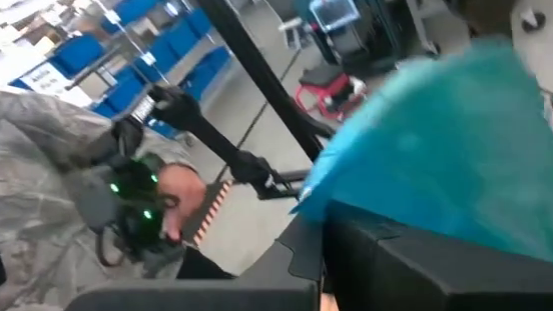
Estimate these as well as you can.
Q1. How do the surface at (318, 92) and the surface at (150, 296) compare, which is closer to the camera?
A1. the surface at (150, 296)

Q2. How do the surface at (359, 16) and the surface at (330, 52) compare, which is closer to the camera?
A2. the surface at (359, 16)

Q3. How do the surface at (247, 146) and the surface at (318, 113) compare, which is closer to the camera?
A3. the surface at (318, 113)

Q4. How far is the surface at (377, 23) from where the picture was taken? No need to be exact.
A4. 2.7 m

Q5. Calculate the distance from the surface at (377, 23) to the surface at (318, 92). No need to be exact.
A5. 0.9 m

